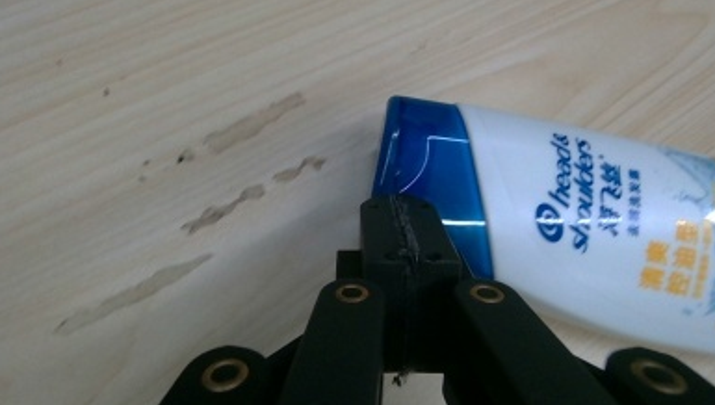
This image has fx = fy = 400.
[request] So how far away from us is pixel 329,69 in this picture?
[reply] Approximately 0.156 metres
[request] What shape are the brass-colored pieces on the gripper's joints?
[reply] They are round rings.
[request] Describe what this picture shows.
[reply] A black robot gripper is next to a white Head & Shoulders bottle with a blue cap, lying on a light wood-grain surface with some worn marks.
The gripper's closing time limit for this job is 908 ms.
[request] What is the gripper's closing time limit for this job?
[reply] The closing time limit is 908 ms.
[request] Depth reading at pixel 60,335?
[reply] Approximately 0.119 metres
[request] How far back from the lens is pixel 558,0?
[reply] Approximately 0.179 metres
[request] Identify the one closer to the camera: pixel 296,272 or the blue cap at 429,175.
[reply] The blue cap at 429,175
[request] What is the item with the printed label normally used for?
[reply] It is normally used for washing hair.
